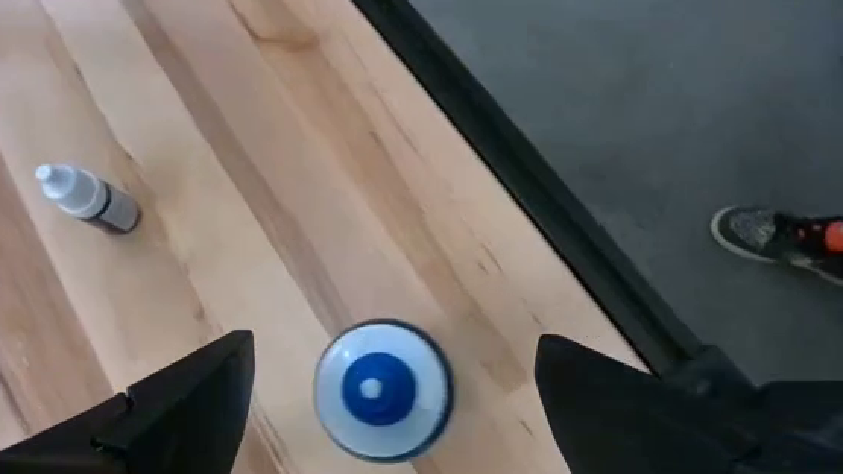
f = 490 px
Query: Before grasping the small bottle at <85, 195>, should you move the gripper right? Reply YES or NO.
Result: NO
